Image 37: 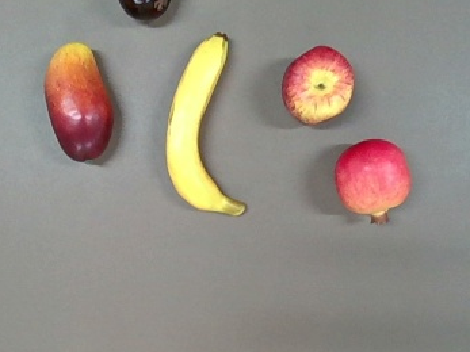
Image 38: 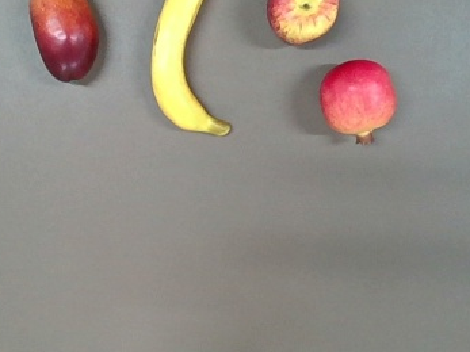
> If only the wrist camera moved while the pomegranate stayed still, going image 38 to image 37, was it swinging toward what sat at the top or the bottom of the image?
The top
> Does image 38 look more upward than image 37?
No
